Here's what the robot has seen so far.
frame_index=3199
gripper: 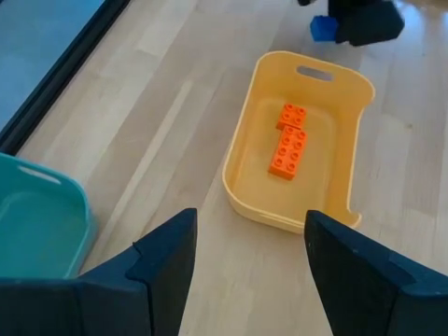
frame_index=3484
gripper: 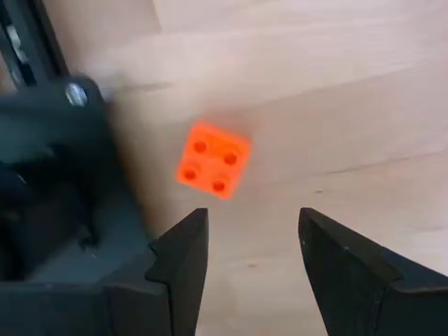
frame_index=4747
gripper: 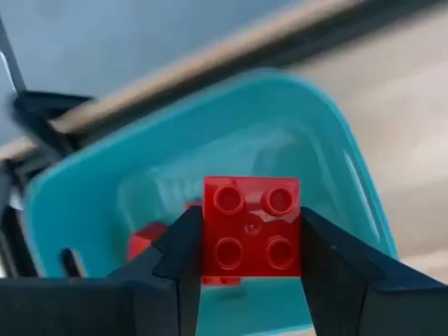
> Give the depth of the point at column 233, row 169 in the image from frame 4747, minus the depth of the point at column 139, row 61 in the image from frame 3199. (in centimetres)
-21.4
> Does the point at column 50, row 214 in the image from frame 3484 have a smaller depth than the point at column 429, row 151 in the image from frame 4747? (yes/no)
yes
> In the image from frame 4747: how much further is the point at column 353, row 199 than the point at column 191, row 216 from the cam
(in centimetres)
11.1
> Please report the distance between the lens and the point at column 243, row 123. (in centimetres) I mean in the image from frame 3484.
17.8
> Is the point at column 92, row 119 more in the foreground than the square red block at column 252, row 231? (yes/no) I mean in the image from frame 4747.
no
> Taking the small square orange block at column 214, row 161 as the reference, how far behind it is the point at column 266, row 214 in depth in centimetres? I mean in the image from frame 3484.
3.0
